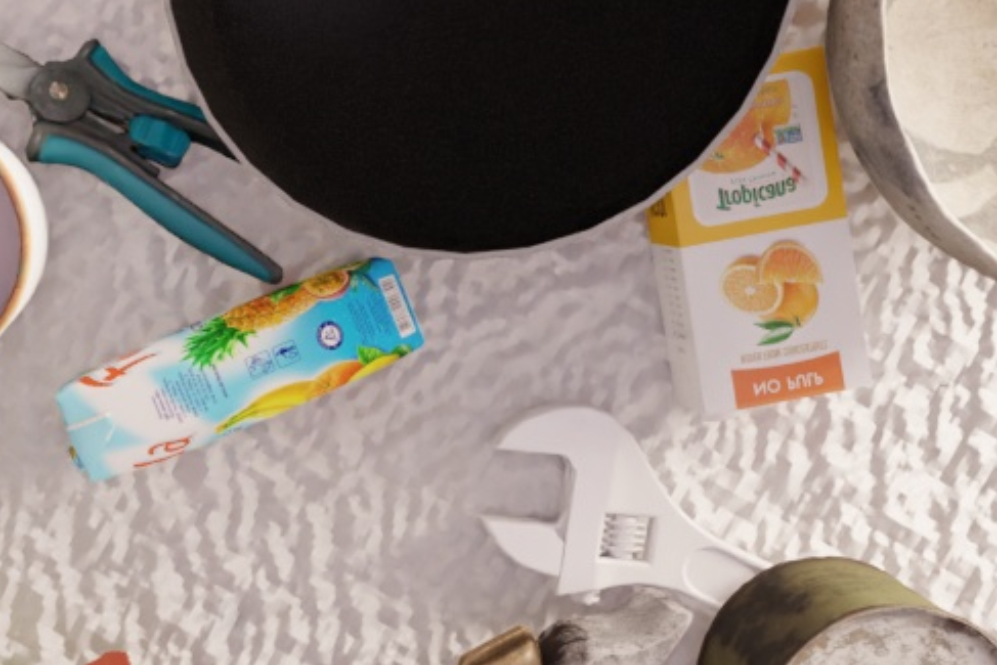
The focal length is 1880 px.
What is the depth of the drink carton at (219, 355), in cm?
64.8
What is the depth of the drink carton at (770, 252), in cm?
64.8
